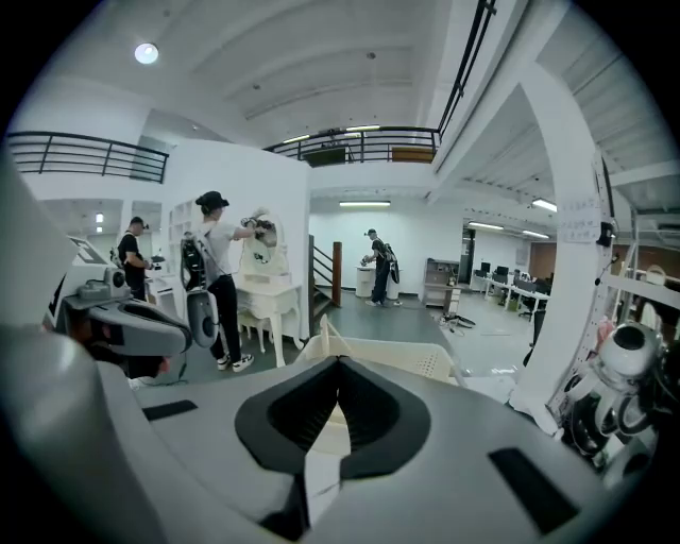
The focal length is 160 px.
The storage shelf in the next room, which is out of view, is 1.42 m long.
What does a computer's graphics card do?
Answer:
It produces the images that are shown on the screen.
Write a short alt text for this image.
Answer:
Fisheye view over a dark gripper of people working in a bright white room with an upper level.
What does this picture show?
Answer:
It shows a fisheye view from a gripper in a large white indoor space, where three people wearing backpack-like gear or dark clothes stand at different work areas.
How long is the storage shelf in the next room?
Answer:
1.42 m
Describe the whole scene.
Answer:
A wide fisheye camera looks over grey and black gripper parts toward a cream basket and an open white room. Three people stand at separate spots, one of them by a white vanity table with a mirror. There are black railings above, desks on the right and robot-like equipment at the sides.
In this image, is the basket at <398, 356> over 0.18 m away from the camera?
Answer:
yes
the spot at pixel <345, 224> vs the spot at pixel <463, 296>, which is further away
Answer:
the spot at pixel <463, 296>
